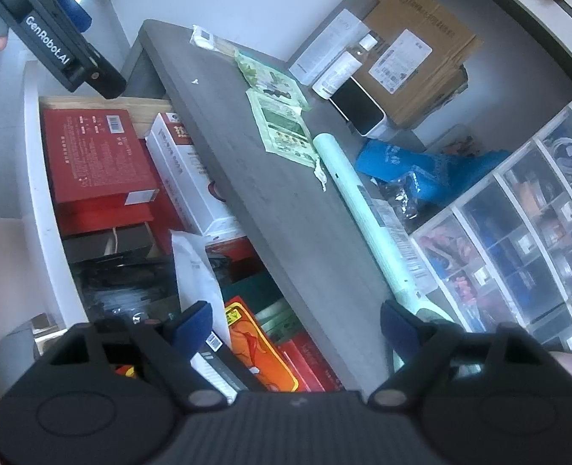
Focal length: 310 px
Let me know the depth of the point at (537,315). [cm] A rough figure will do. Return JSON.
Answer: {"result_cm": 33}
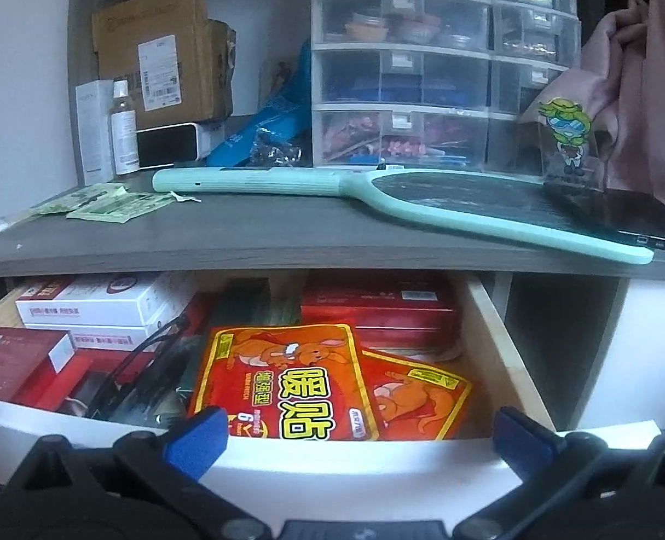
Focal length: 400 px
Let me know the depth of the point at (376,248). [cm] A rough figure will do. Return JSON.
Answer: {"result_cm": 25}
